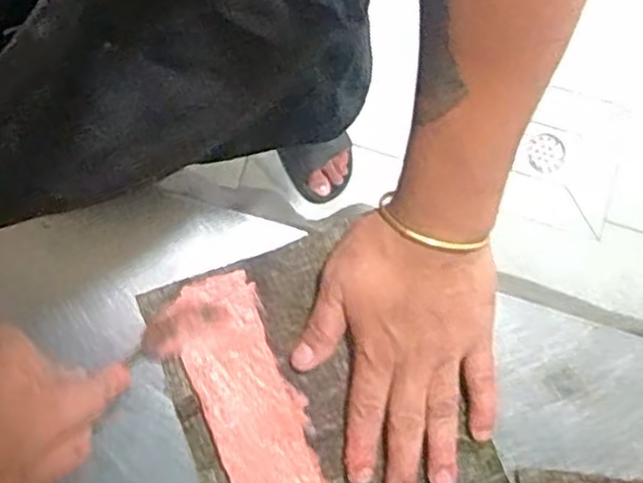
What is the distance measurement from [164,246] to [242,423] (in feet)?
0.40

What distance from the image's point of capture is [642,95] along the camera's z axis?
1.37 meters

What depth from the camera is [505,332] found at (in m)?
0.49

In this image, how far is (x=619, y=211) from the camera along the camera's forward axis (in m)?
1.34

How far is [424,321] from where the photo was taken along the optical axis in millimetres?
452

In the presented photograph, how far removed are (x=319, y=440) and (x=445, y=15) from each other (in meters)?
0.28

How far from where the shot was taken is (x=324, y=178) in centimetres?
125.4

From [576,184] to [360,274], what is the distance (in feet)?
3.31

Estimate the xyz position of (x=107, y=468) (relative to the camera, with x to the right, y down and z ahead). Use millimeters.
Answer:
(-140, 143, 476)

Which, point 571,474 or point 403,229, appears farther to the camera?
point 571,474

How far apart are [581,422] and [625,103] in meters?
1.03

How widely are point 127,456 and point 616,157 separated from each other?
3.724ft

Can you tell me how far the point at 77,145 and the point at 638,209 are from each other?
49.79 inches

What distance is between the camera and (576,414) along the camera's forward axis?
50.0 centimetres

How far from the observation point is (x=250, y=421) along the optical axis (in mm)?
471

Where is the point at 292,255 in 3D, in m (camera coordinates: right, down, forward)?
(-0.021, 0.007, 0.475)

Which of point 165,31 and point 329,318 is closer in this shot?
point 165,31

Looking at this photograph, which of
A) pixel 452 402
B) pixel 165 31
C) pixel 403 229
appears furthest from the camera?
pixel 452 402

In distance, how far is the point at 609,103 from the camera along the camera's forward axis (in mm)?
1363

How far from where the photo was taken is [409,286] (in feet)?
1.44

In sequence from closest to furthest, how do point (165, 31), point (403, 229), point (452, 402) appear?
point (165, 31)
point (403, 229)
point (452, 402)

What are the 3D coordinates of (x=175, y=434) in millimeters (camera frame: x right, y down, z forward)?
(-97, 122, 482)

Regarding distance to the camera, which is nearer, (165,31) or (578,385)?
(165,31)
